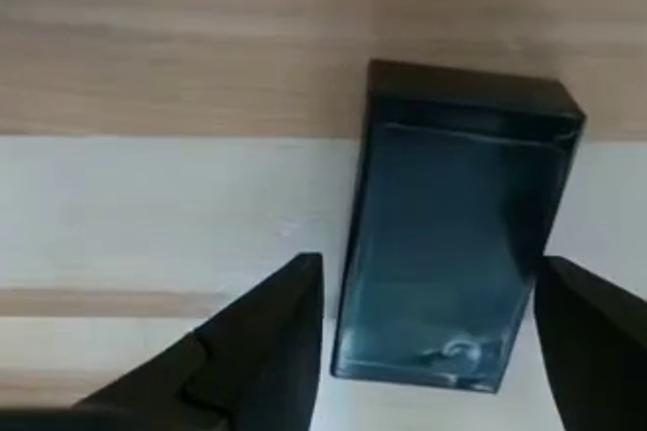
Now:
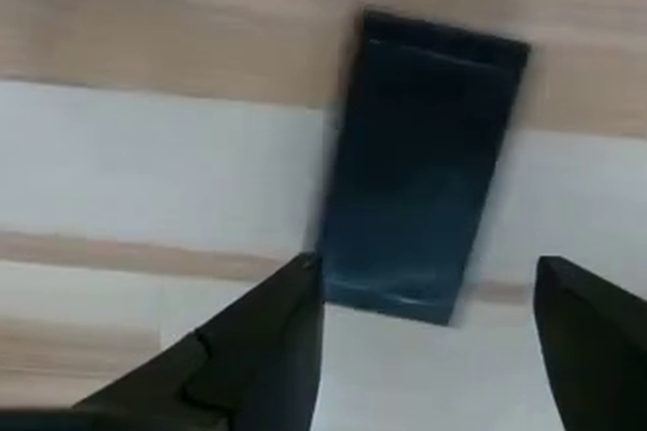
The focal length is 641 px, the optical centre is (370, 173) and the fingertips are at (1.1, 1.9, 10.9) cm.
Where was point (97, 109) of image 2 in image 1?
[42, 157]
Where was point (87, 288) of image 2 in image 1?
[70, 336]
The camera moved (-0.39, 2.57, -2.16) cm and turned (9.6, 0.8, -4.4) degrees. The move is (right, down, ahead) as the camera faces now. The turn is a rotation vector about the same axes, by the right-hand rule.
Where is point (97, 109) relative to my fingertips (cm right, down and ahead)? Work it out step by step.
Same point in image 1: (42, 157)
Lens distortion: small
Without the rotation = (42, 157) rotated by (-9.6, -0.8, 4.4) degrees = (26, 239)
Disparity in y = 239 − 109 = 130 px
Pixels from centre = 239 − 173 = 66 px
Depth = (focal length × move down − pixels from centre × move ahead) ÷ disparity = (641 × 2.57 − 66 × (-2.16)) ÷ 130 = (1647.37 − (-142.56)) ÷ 130 = 1789.93 ÷ 130 = 13.8 cm
Right of the camera = (x − centre x) × depth ÷ focal length = (97 − 370) × 13.8 ÷ 641 = -5.9 cm
Down from the camera = (y − centre y) × depth ÷ focal length = (109 − 173) × 13.8 ÷ 641 = -1.4 cm
Offset = (right, down, depth) − fingertips = (-5.9, -1.4, 13.8) − (1.1, 1.9, 10.9) = (-7.0, -3.3, 2.9) cm
Between the fingers? no
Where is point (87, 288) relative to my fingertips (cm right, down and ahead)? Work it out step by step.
Same point in image 1: (70, 336)
Lens distortion: small
Without the rotation = (70, 336) rotated by (-9.6, -0.8, 4.4) degrees = (25, 432)
Disparity in y = 432 − 288 = 144 px
Pixels from centre = 432 − 173 = 259 px
Depth = (focal length × move down − pixels from centre × move ahead) ÷ disparity = (641 × 2.57 − 259 × (-2.16)) ÷ 144 = (1647.37 − (-559.44)) ÷ 144 = 2206.81 ÷ 144 = 15.3 cm
Right of the camera = (x − centre x) × depth ÷ focal length = (87 − 370) × 15.3 ÷ 641 = -6.8 cm
Down from the camera = (y − centre y) × depth ÷ focal length = (288 − 173) × 15.3 ÷ 641 = 2.7 cm
Offset = (right, down, depth) − fingertips = (-6.8, 2.7, 15.3) − (1.1, 1.9, 10.9) = (-7.9, 0.8, 4.4) cm
Between the fingers? no
